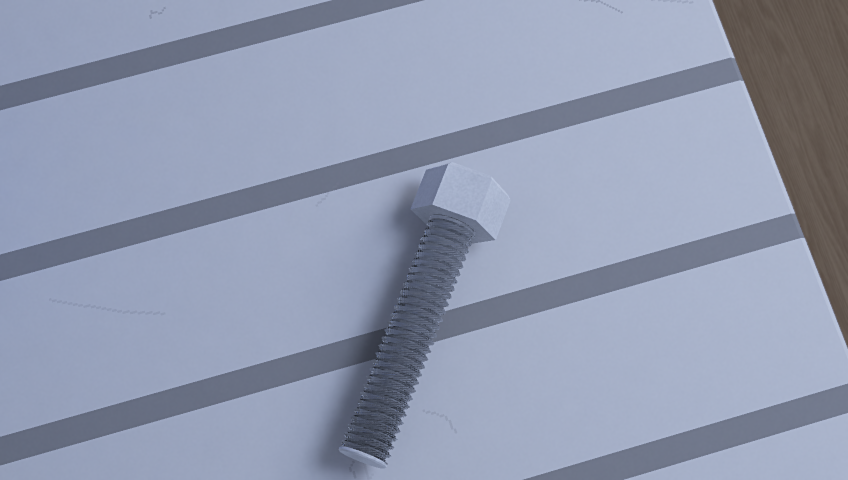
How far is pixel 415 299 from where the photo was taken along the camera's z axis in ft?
1.360

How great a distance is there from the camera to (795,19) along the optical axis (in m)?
1.378

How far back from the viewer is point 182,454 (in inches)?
16.48

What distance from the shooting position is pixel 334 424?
16.61 inches

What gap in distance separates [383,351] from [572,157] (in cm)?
9.4

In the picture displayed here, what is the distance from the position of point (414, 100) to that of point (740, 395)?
143 millimetres

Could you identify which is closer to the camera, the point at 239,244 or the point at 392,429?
the point at 392,429

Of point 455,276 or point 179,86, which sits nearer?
point 455,276

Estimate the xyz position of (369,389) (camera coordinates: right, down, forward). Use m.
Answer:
(-0.017, 0.045, 0.411)

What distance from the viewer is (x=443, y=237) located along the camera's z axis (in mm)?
420

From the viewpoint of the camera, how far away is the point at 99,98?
17.80 inches

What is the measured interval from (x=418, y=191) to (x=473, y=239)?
24 mm

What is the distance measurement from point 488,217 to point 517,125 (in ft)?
0.147

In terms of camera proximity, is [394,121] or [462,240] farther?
[394,121]

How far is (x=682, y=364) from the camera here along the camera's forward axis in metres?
0.429

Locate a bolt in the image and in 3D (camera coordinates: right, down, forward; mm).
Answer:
[450,229], at (8, -3, 421)

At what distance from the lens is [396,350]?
41.0 cm

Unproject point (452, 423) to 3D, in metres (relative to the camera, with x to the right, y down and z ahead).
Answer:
(0.009, 0.057, 0.422)
